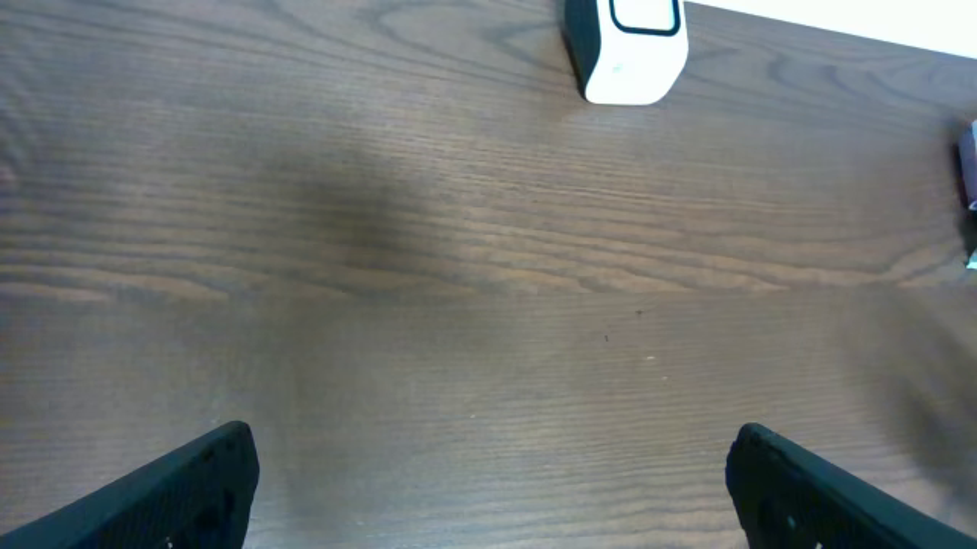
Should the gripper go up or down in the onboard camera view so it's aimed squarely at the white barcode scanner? Up, in its own frame.
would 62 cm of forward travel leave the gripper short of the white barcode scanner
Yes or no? no
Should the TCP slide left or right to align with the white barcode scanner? I'd say right.
